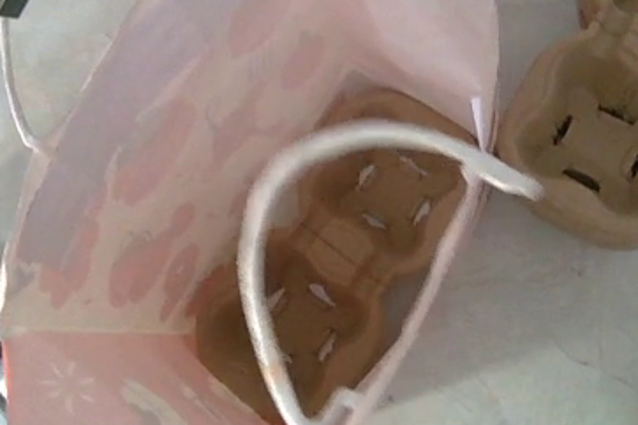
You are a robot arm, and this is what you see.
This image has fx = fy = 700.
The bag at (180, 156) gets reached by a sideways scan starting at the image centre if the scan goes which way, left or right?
Left

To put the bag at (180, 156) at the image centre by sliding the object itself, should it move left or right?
Right

